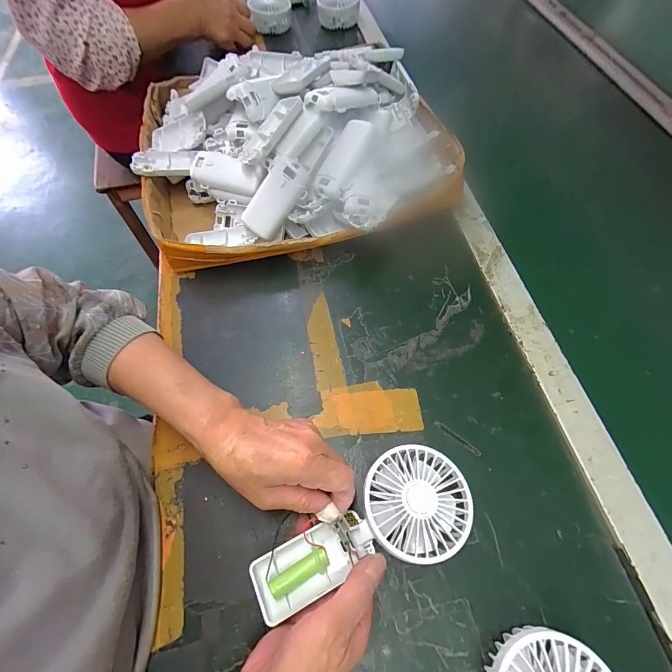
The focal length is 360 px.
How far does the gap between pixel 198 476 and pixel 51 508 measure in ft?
0.444

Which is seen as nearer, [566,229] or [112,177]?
[112,177]

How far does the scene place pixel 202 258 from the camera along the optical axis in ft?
1.420

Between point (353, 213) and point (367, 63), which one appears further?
point (367, 63)

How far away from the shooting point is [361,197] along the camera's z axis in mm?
415

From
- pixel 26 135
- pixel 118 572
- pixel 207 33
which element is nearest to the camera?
pixel 118 572

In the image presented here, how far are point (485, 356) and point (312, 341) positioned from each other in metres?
0.193

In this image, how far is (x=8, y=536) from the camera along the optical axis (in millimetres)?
198

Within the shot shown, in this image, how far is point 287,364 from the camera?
400mm

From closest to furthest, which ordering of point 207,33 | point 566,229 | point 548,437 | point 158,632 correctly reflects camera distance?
point 158,632, point 548,437, point 207,33, point 566,229

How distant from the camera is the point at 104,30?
0.568 m

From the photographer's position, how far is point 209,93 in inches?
17.98

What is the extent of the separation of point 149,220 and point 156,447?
0.255 meters

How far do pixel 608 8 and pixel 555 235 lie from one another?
2.232ft

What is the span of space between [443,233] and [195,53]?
23.49 inches

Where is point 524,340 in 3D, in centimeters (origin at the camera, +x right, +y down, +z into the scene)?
(21.1, 0.5, 40.4)

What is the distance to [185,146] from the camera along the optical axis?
474mm

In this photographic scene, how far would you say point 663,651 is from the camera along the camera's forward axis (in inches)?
10.98

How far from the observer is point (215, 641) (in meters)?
0.285

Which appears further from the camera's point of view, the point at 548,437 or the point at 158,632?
the point at 548,437

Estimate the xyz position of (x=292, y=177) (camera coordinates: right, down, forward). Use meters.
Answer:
(-0.050, -0.180, 0.412)

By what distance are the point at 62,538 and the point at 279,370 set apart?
0.727 ft

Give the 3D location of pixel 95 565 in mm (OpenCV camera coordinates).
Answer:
(-155, 148, 233)
